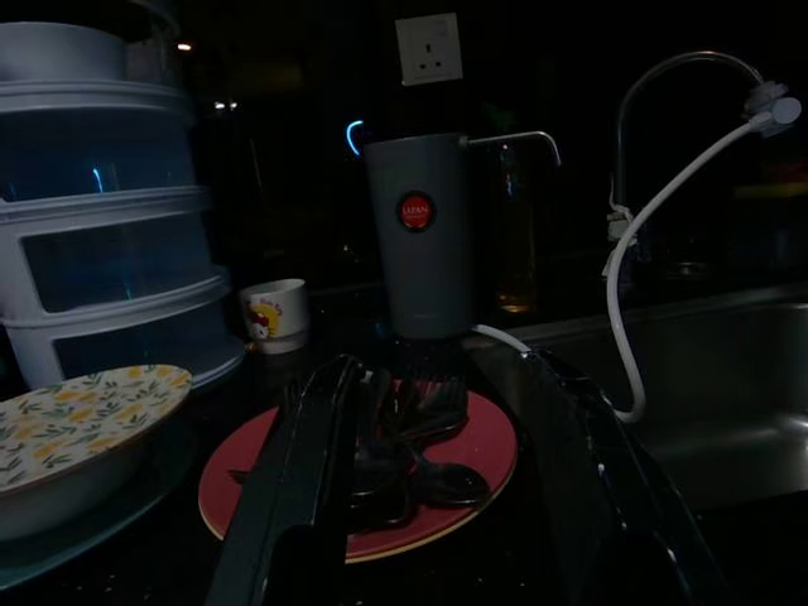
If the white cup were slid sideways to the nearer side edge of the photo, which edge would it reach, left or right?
Left.
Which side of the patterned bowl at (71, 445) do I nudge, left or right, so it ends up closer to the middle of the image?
Left.
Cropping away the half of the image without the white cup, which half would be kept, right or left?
Left.
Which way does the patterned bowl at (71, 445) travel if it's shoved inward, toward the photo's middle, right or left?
Right.
